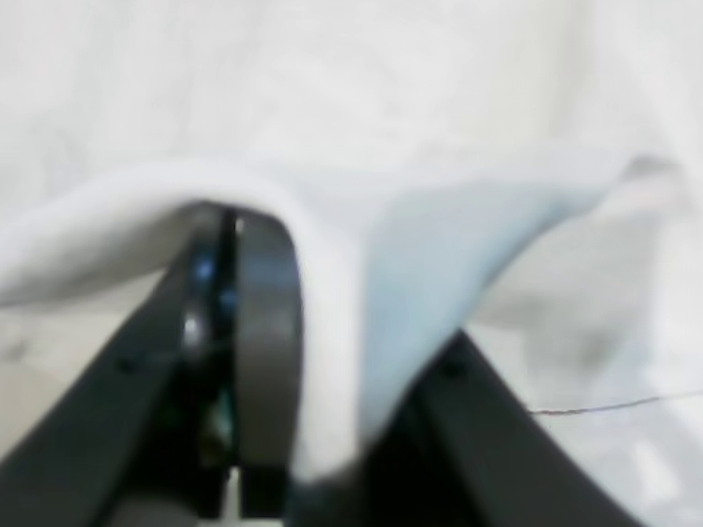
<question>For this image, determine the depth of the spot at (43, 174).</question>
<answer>Its depth is about 21.6 cm.</answer>
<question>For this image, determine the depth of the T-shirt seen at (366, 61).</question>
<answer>Its depth is about 18.7 cm.</answer>
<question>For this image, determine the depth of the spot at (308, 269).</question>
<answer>Its depth is about 9.3 cm.</answer>
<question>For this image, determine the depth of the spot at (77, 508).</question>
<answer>Its depth is about 6.3 cm.</answer>
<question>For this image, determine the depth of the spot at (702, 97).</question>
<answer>Its depth is about 17.1 cm.</answer>
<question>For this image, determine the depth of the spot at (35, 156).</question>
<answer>Its depth is about 21.6 cm.</answer>
